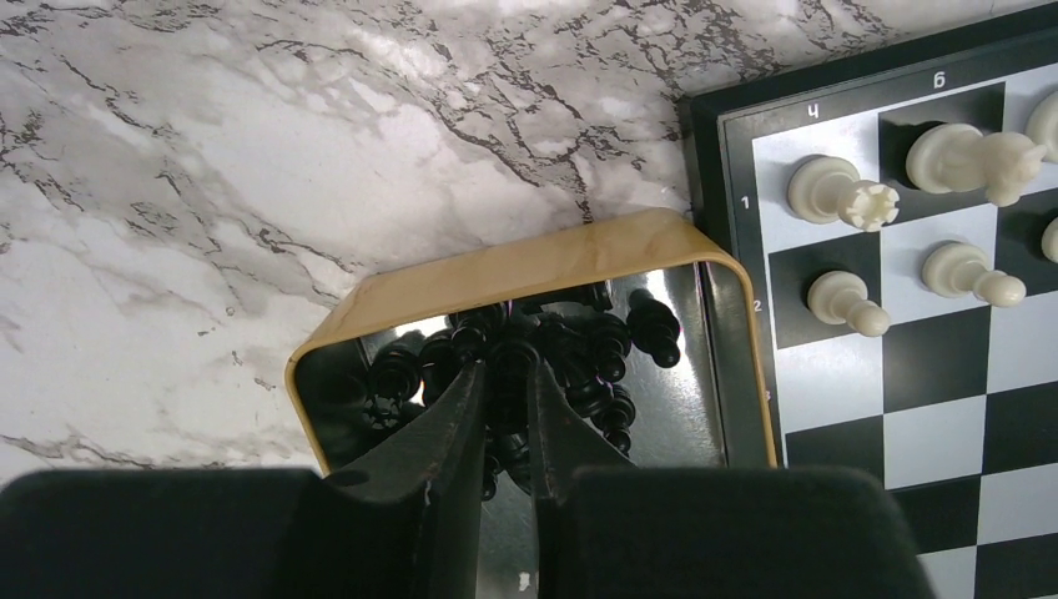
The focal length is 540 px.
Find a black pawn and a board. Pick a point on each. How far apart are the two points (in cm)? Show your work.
Black pawn: pixel (651, 318), depth ≈ 17.1 cm
Board: pixel (920, 404), depth ≈ 17.1 cm
Difference across the image ≈ 9.1 cm
Depth difference = 17.1 − 17.1 = 0.0 cm
Straight-line distance = √(difference across the image² + depth difference²) = √(9.1² + 0.0²) = 9.1 cm
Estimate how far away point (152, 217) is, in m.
0.17
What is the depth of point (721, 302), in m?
0.15
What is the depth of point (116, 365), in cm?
18.8
